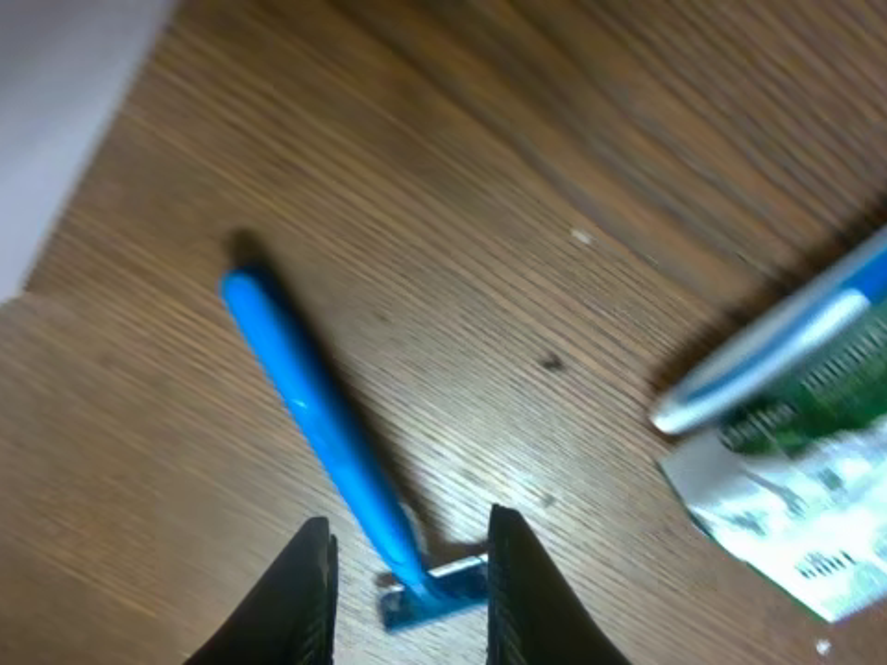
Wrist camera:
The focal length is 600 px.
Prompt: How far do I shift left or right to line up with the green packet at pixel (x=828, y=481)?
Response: Right: 89 millimeters.

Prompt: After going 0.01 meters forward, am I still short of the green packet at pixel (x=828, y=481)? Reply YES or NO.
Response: YES.

